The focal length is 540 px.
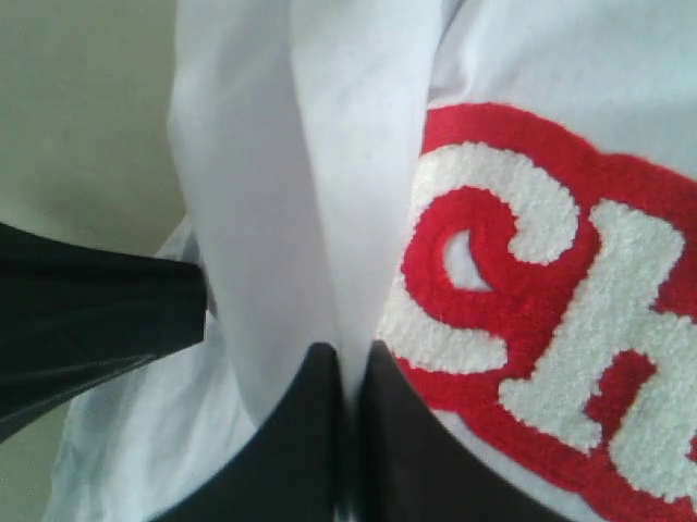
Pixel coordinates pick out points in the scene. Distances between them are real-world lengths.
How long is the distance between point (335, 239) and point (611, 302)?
2.98 inches

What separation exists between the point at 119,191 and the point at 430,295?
0.390ft

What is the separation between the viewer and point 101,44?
0.196m

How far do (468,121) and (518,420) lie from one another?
8.2 centimetres

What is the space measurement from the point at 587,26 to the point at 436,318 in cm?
8.5

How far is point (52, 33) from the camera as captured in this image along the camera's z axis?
0.670 feet

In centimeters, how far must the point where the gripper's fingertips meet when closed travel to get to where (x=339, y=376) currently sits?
2.2

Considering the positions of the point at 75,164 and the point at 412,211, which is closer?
the point at 412,211

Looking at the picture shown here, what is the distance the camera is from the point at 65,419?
8.12 inches

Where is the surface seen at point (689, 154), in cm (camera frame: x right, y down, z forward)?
(8.3, -2.0, 13.1)

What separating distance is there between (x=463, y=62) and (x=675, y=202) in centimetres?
6.4

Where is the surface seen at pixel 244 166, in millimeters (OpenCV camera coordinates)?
(-32, -22, 169)

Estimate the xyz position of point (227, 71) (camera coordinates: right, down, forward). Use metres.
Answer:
(-0.038, -0.053, 0.173)

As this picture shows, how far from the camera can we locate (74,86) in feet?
0.660

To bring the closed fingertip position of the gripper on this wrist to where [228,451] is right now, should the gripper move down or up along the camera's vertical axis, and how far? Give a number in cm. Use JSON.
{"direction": "down", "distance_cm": 3.6}

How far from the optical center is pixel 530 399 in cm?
14.5

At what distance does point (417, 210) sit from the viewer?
0.497ft

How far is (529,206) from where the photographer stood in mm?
143

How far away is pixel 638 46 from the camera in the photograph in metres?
0.133

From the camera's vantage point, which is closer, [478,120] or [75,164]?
[478,120]

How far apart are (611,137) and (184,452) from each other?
160 mm

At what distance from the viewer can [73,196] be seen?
20.3 cm

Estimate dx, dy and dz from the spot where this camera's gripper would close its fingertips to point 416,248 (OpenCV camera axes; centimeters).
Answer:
(1.9, -3.1, 3.3)

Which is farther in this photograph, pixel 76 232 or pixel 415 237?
pixel 76 232

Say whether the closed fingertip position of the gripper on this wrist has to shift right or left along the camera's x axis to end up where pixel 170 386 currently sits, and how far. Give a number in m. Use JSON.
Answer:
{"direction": "left", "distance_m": 0.060}
